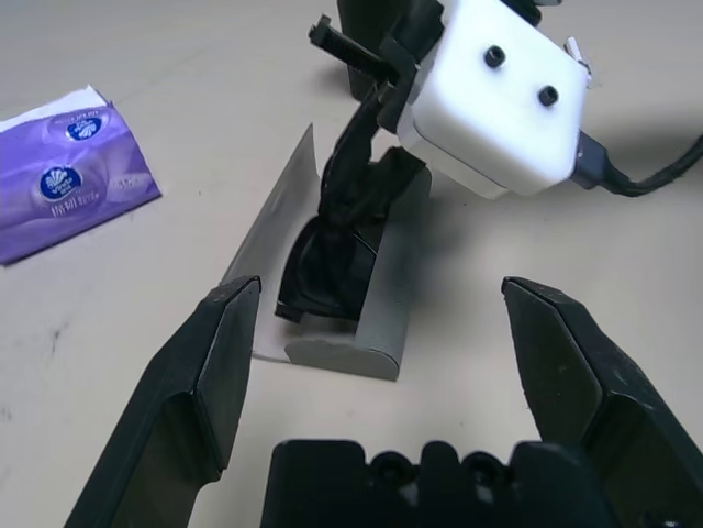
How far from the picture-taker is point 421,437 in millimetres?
189

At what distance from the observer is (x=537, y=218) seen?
0.28 meters

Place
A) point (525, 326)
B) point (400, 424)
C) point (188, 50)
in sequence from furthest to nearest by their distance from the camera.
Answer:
1. point (188, 50)
2. point (400, 424)
3. point (525, 326)

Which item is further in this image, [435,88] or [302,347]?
[302,347]

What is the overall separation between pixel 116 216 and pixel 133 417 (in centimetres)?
30.3

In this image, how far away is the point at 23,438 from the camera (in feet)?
0.69

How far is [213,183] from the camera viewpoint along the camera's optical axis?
0.35 m

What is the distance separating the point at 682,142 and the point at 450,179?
177 mm

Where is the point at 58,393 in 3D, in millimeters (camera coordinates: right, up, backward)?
(-155, -68, -225)

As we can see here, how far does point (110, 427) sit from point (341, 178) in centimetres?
16.7

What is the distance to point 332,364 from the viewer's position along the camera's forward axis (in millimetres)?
215

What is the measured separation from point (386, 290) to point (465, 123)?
0.404 feet

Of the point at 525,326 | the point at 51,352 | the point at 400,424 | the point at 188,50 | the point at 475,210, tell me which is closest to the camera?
the point at 525,326

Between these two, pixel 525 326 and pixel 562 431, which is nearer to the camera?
pixel 562 431

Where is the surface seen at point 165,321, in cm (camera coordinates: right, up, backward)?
(-11.0, -3.3, -25.3)

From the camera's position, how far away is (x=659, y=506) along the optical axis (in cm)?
6.8

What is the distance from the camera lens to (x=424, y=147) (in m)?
0.12

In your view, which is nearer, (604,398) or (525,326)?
(604,398)

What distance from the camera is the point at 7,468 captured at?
0.653 ft

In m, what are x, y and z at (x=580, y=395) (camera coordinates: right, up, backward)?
(0.044, -0.025, -0.083)

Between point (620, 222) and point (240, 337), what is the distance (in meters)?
0.26

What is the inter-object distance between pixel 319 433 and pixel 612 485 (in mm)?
139

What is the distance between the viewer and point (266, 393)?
0.700 ft
